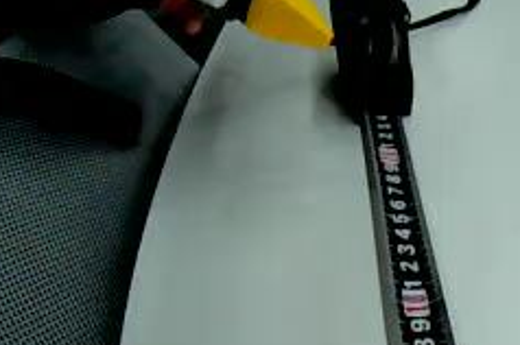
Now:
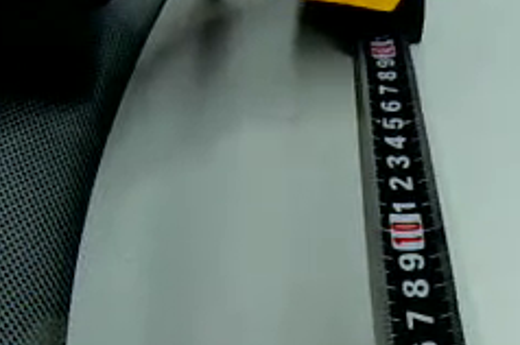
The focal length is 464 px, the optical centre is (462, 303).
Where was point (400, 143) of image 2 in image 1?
[402, 181]
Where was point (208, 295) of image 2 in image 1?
[254, 294]
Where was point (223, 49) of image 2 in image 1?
[257, 120]
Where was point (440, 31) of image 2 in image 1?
[428, 108]
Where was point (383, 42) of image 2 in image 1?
[386, 115]
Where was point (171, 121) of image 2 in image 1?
[216, 173]
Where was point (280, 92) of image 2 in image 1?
[307, 153]
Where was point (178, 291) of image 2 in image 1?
[228, 293]
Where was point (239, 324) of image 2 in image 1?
[279, 312]
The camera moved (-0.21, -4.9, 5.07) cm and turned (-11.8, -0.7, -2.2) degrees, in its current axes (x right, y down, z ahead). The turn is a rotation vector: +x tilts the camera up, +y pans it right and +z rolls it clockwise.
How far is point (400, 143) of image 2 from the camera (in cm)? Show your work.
In image 1: (402, 181)
Lens distortion: too large to triangulate
Estimated depth ~ 15.4 cm
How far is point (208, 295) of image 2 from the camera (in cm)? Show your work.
In image 1: (254, 294)
Lens distortion: too large to triangulate
Estimated depth ~ 16.0 cm
